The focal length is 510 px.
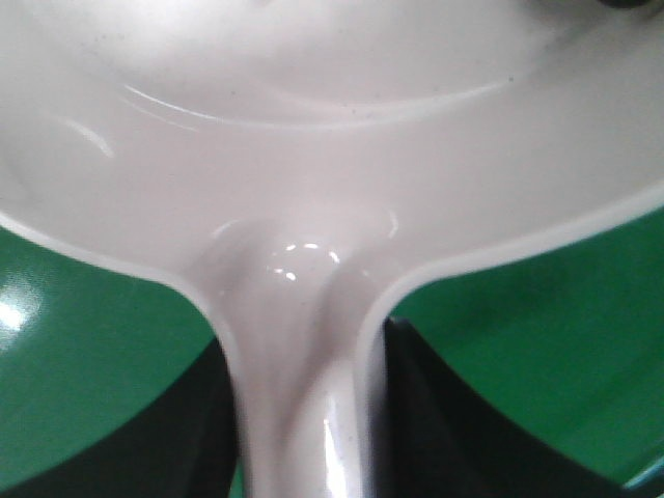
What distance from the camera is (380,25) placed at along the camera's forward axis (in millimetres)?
118

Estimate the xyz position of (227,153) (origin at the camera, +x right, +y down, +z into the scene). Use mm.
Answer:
(-24, -20, 137)

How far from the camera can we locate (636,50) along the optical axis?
0.104 metres

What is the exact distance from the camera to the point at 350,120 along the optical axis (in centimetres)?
14.1

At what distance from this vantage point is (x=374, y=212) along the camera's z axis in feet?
0.409

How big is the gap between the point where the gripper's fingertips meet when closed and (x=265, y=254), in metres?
0.027

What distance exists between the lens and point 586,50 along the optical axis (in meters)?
0.112

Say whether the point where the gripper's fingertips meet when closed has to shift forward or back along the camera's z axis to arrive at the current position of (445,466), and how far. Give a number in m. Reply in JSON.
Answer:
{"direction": "back", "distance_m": 0.046}

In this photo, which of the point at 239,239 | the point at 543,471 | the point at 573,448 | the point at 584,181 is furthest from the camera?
the point at 573,448

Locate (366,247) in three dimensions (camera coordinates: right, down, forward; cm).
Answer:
(1.2, 0.5, 11.9)

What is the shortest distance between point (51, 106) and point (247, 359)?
7.7 cm

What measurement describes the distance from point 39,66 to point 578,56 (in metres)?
0.126

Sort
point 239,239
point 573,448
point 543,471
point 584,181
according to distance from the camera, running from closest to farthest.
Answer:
point 543,471 → point 584,181 → point 239,239 → point 573,448

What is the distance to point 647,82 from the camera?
100mm

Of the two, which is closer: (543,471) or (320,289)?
(543,471)

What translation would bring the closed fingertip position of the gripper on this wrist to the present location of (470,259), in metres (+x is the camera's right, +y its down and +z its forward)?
(0.037, -0.022, 0.002)

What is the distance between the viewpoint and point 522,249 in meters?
0.158

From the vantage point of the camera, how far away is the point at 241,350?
10.5cm

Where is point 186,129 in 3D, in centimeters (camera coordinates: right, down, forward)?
(-3.7, -2.7, 14.4)

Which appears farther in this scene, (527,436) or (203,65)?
(203,65)

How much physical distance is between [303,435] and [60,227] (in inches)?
2.70

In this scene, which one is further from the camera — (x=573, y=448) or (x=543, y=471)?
(x=573, y=448)

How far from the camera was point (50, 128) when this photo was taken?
0.391 ft

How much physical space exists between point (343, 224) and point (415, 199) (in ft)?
0.059

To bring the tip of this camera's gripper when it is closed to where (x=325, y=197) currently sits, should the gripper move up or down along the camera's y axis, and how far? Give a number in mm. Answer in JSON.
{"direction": "up", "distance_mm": 37}

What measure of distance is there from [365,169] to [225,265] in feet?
0.141

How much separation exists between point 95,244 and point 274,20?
0.067m
